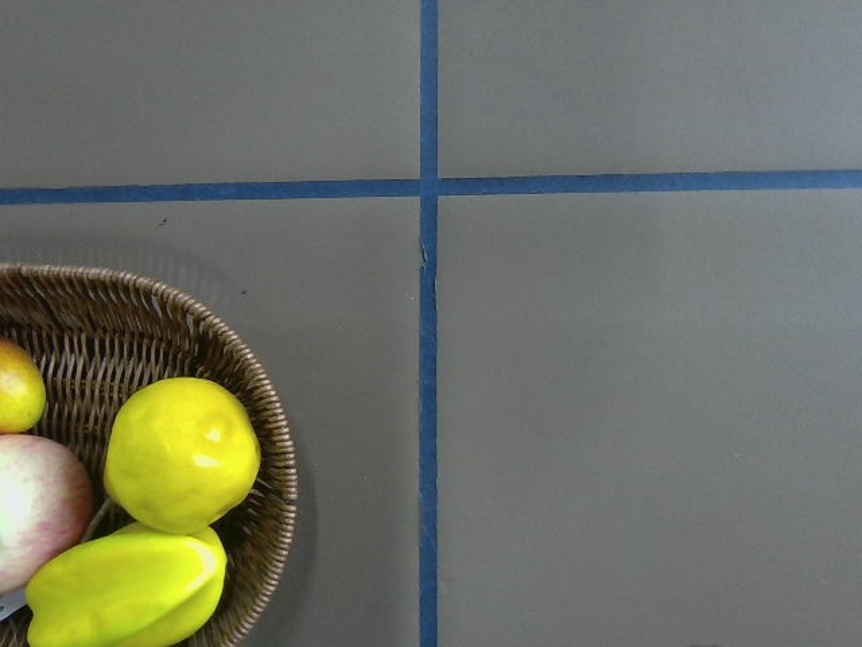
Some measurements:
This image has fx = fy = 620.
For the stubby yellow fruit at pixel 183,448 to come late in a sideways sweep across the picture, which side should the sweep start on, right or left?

right

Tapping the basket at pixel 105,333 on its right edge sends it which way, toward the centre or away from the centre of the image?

away from the centre

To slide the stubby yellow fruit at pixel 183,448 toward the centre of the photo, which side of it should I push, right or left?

left

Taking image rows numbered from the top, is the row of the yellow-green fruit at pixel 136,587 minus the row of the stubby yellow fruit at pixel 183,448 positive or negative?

positive

